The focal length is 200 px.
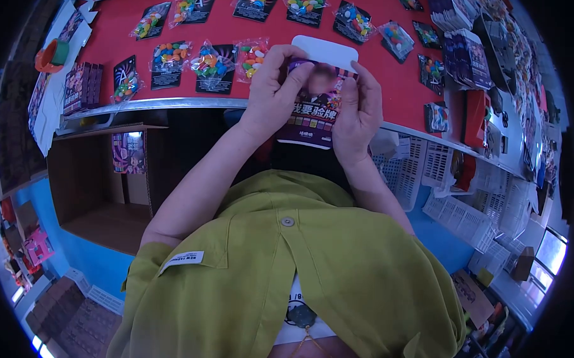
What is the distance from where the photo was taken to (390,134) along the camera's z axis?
95.2 centimetres

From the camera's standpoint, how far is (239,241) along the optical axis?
169 millimetres

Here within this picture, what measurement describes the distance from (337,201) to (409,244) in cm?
15.4

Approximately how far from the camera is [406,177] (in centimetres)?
100.3

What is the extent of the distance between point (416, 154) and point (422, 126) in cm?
76.4

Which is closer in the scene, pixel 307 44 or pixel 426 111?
pixel 307 44

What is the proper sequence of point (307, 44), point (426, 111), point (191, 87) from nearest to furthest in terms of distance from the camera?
1. point (307, 44)
2. point (191, 87)
3. point (426, 111)

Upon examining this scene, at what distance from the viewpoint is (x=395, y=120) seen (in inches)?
12.45

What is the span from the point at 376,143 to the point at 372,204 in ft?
2.565

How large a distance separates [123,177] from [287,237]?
91.8 cm

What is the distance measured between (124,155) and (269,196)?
0.718m

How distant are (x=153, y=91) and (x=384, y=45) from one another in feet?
1.403

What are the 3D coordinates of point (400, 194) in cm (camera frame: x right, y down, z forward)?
(69.8, 9.9, 104.5)

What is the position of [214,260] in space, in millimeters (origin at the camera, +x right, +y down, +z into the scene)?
(-62, 71, 149)

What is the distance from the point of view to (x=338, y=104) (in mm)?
233

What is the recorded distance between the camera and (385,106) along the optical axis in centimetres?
30.8

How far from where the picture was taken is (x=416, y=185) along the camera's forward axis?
0.916 m

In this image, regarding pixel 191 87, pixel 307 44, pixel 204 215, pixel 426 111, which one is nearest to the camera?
pixel 307 44

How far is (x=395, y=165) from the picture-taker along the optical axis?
105.3 cm

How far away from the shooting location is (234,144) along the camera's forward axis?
8.96 inches

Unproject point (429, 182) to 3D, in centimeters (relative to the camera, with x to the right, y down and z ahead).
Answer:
(75.9, 2.2, 83.1)

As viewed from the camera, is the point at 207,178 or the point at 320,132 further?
the point at 320,132

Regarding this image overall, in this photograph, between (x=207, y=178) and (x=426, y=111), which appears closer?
(x=207, y=178)
